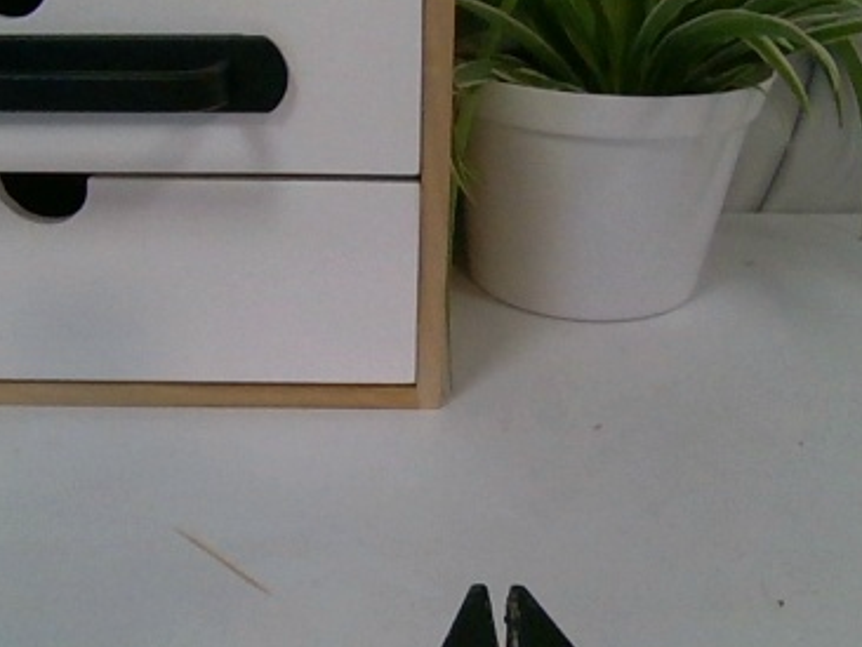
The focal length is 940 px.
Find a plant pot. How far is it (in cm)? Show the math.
Position in the image: (597, 194)
Edges: (472, 199), (722, 204)
Apparent size = √((722 − 472)² + (204 − 199)²) = 250 px
Actual size ≈ 13.7 cm
Depth = focal length × actual size / apparent size = 940 × 13.7 / 250 = 51.5 cm
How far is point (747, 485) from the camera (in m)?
0.407
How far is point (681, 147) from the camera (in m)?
0.466
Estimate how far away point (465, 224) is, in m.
0.563
